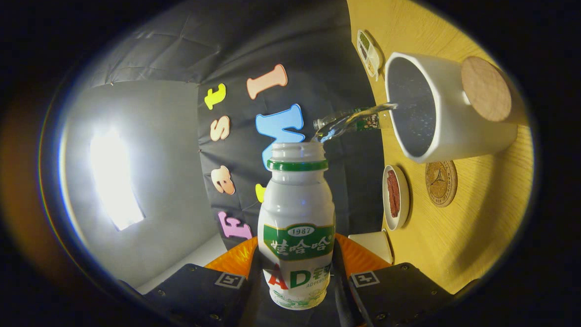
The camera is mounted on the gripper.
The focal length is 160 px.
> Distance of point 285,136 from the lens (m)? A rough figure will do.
0.83 m
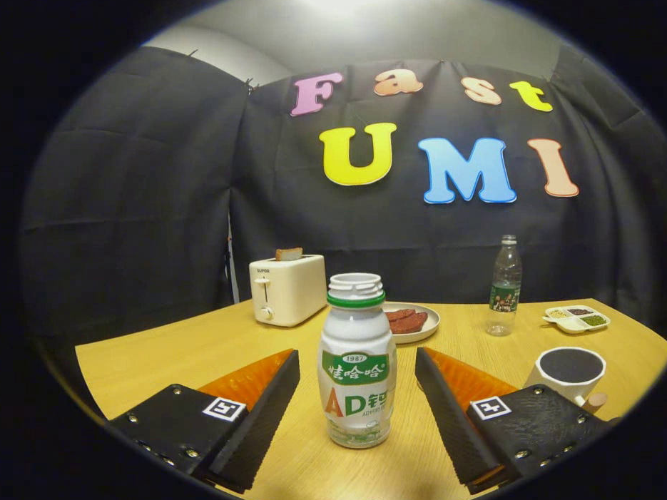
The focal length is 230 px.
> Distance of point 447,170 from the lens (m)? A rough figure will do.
0.70 m
